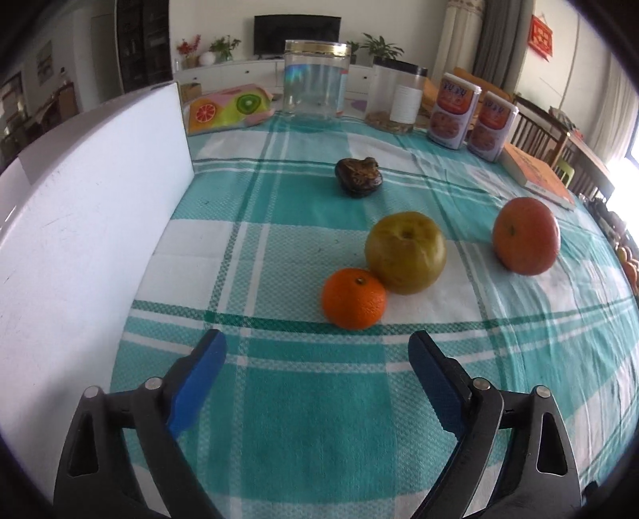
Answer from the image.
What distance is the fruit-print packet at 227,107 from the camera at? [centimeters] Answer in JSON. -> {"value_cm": 26.8}
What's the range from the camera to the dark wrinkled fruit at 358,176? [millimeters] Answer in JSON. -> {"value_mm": 196}
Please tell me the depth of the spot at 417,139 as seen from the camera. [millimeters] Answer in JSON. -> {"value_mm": 320}
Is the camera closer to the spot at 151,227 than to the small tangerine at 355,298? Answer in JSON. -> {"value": false}
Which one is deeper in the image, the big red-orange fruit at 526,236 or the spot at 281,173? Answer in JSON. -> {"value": "spot at 281,173"}
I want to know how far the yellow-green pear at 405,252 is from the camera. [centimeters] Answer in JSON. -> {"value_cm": 12.1}
